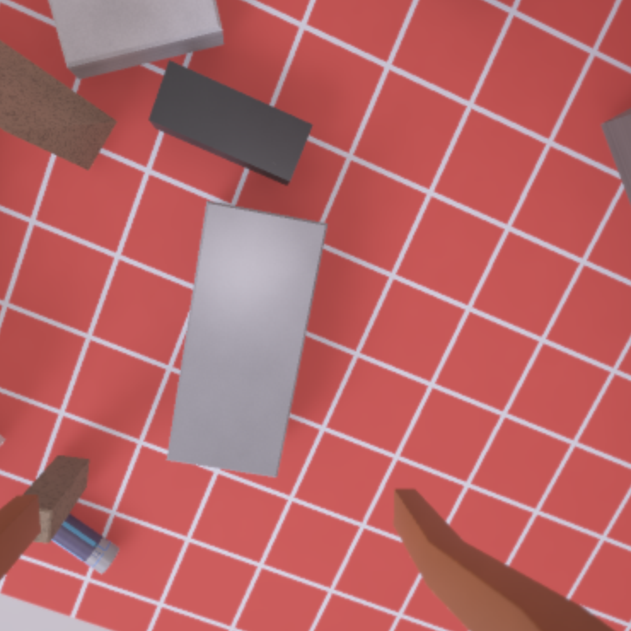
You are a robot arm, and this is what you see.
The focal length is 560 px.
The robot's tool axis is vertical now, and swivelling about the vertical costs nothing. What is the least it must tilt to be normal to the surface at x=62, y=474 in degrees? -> 90
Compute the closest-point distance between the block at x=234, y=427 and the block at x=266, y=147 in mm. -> 15
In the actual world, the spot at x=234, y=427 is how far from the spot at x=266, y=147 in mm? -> 114
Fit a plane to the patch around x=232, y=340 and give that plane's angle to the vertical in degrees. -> 90
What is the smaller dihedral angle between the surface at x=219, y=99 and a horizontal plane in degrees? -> 0
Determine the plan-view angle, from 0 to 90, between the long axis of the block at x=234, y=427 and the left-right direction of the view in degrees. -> 79
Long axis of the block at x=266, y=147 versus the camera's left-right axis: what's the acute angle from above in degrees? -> 23
